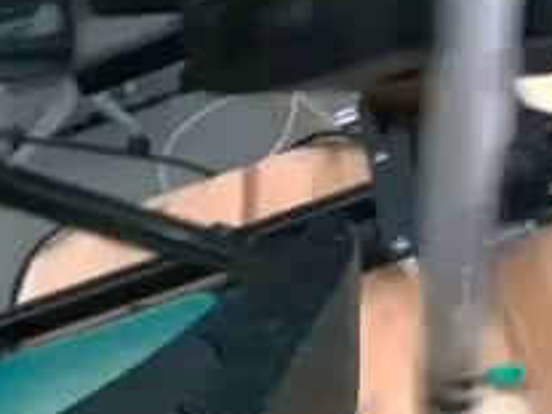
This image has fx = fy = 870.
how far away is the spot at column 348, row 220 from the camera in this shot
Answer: Approximately 61.1 centimetres
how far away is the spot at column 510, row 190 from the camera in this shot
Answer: Approximately 54.5 centimetres
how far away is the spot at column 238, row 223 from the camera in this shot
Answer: Approximately 68.7 centimetres
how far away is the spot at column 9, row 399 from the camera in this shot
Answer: Approximately 56.7 centimetres
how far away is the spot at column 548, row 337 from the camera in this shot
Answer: Approximately 47.7 centimetres
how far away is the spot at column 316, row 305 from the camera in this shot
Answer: Approximately 7.9 centimetres
